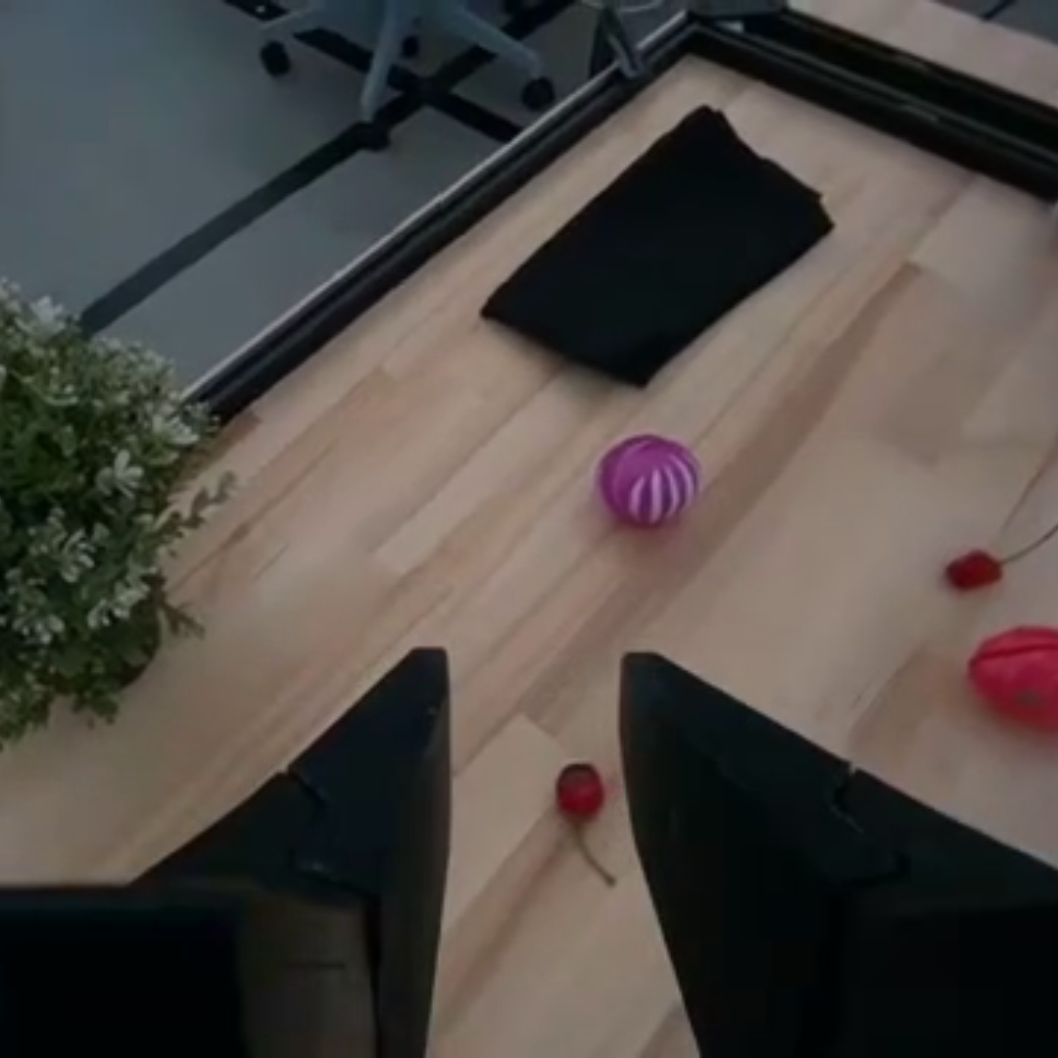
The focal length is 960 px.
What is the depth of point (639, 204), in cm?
64.7
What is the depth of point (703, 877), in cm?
8.0
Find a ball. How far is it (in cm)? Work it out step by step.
Position in the image: (648, 471)
Endpoints: (598, 480), (697, 480)
Span in pixels = 697 - 598 = 99 px
Physical span ≈ 5.2 cm
Distance = focal length × physical span / span in pixels = 960 × 5.2 / 99 = 50.4 cm
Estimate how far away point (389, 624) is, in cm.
50.3
